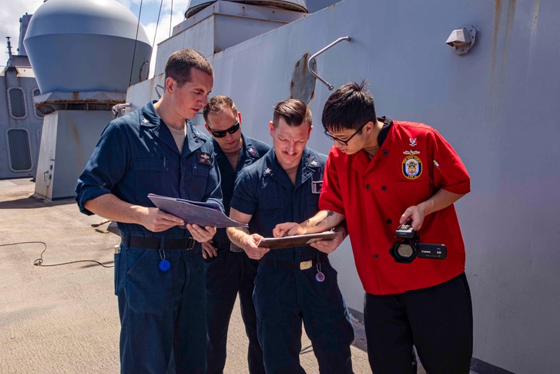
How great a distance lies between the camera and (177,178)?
2109 millimetres

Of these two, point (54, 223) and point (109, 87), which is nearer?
point (54, 223)

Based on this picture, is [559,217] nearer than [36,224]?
Yes

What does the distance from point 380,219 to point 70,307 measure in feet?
11.4

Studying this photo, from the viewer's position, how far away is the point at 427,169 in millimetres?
1915

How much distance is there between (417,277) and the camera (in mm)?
1899

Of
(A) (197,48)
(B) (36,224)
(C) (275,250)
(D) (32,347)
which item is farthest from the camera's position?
(B) (36,224)

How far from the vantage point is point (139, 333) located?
193 centimetres

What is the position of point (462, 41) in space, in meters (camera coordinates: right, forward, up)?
(1.08, 2.81, 0.86)

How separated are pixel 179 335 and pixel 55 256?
4964mm

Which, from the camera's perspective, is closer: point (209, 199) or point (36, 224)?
point (209, 199)

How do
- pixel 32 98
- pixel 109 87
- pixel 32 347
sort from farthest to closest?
1. pixel 32 98
2. pixel 109 87
3. pixel 32 347

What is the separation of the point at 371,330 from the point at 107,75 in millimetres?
12185

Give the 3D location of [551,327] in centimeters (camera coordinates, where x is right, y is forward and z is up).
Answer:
(139, 239, -72)

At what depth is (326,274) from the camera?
2224 mm

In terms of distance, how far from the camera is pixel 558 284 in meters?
2.37

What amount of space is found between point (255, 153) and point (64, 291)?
3.12 meters

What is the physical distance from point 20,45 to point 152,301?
83.4ft

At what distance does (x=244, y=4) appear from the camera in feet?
21.3

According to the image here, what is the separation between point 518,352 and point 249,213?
5.42ft

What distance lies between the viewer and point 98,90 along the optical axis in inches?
494

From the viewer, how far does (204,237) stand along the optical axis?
6.26 ft

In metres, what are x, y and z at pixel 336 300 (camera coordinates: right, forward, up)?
(0.26, 2.21, -0.53)
